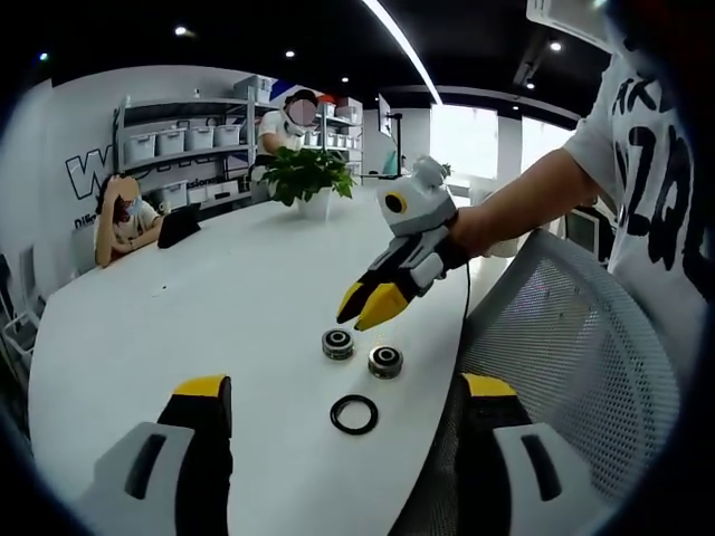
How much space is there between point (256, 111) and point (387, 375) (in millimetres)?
3126

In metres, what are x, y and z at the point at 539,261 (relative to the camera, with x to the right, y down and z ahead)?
(0.244, -0.015, 0.245)

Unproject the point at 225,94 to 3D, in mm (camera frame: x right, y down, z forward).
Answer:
(-1655, -2275, 2013)

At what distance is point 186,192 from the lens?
1.821 meters

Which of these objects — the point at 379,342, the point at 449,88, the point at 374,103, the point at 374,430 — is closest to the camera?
the point at 374,430

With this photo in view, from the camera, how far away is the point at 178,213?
2.339ft

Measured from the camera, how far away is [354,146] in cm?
418.7

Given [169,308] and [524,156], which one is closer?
[169,308]

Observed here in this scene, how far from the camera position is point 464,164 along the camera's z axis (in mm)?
4552

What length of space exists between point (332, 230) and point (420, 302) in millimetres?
461

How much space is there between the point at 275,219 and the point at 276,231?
0.621 ft

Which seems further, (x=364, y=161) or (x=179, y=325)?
(x=364, y=161)

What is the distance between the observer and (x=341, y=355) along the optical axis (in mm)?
285

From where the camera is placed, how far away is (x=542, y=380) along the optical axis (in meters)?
0.153

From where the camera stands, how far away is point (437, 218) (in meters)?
0.230

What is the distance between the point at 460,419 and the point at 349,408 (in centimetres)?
17.3

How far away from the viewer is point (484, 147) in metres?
4.222

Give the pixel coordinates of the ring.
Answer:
(354,415)
